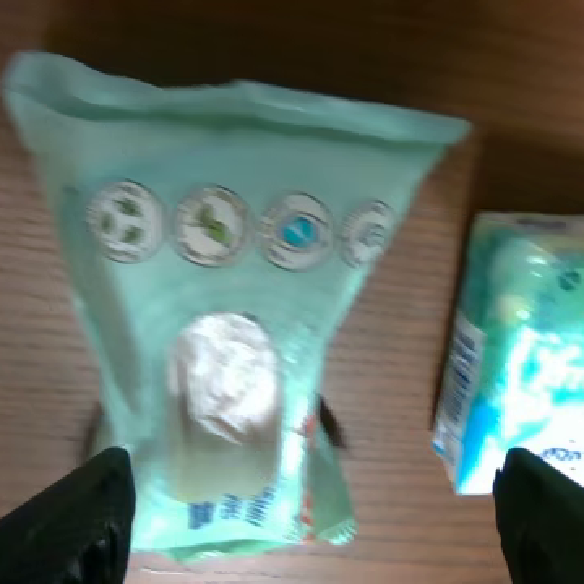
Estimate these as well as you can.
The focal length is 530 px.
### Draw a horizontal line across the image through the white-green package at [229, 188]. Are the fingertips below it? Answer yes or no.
Yes

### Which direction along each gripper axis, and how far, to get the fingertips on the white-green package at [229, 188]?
1.4 cm to the left / 4.7 cm up / 2.2 cm forward

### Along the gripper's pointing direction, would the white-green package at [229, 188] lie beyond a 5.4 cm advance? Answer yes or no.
No

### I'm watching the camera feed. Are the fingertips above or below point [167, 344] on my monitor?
Below

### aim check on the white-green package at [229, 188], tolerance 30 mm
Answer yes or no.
No

